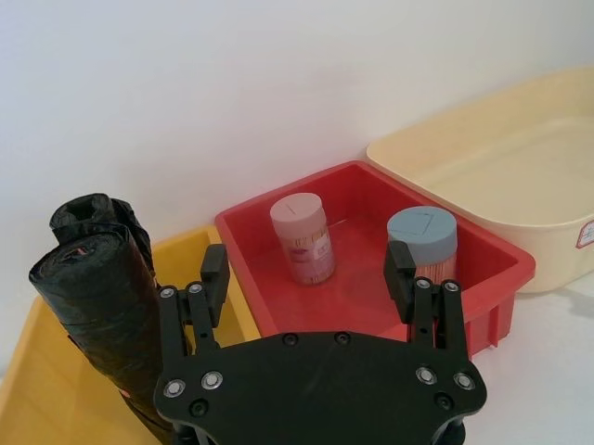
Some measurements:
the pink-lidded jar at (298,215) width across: 0.045 m.
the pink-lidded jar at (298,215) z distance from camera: 0.335 m.
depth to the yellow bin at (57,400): 0.291 m.
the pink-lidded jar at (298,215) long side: 0.092 m.
